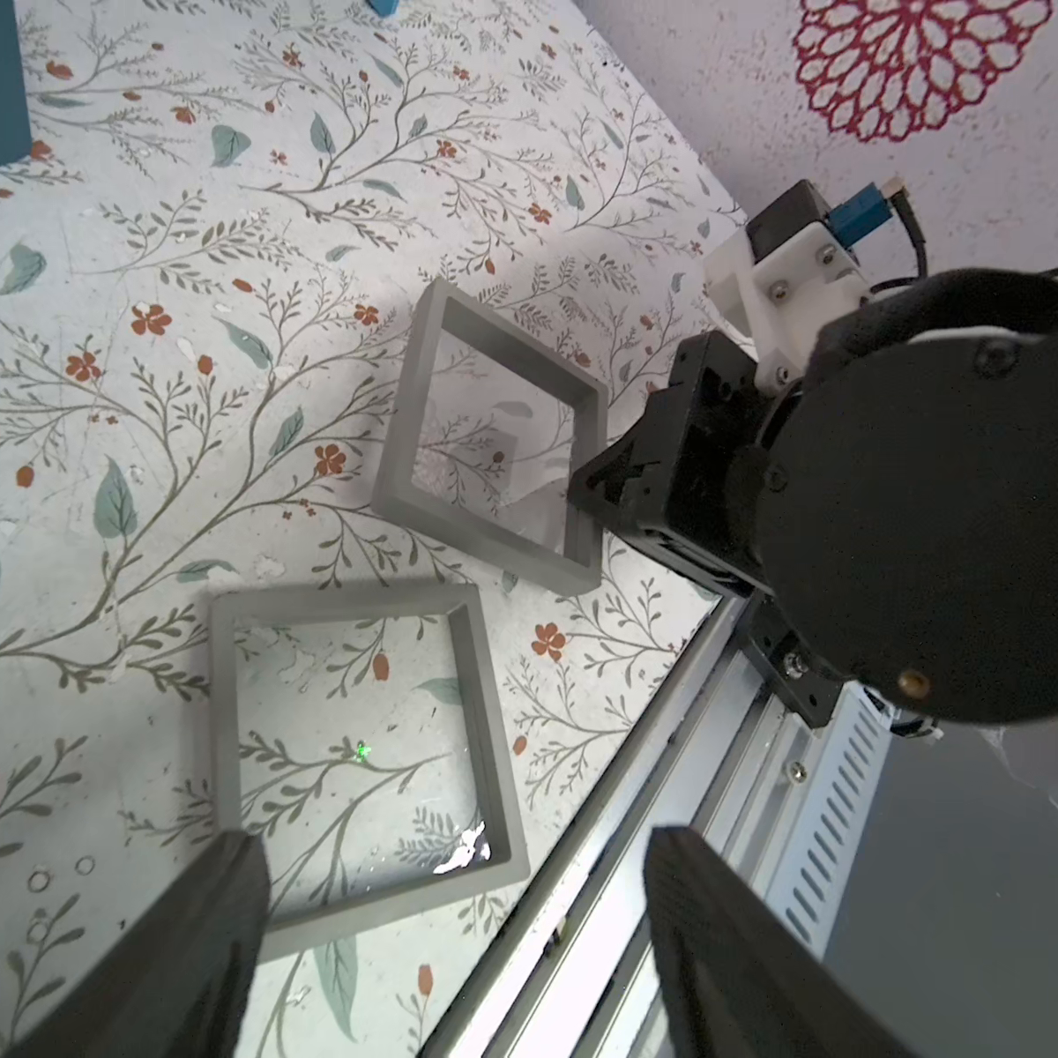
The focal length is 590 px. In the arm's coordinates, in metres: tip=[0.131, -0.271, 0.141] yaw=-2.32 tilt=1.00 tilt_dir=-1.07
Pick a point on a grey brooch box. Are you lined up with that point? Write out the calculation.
Grey brooch box: at (315, 927)
Where the gripper would land if lowered straight down: (299, 844)
Error right in the image ≈ 0.004 m
Error up in the image ≈ -0.022 m
Image right, in the arm's axes = (cos(yaw), sin(yaw)) = (cos(-2.32), sin(-2.32)) = (-0.681, -0.732)
Image up, in the arm's axes = (-sin(yaw), cos(yaw)) = (0.732, -0.681)
Move = error right * image right + error up * image up = 0.004 * (-0.681, -0.732) + (-0.022) * (0.732, -0.681) = (-0.019, 0.012) m
Goal = tip + move = (0.131, -0.271) + (-0.019, 0.012) = (0.112, -0.259) m
Length of the move = sqrt((-0.019)^2 + 0.012^2) = 0.022 m
Lined up (within 0.02 m)? 0.022 >= 0.02, so no
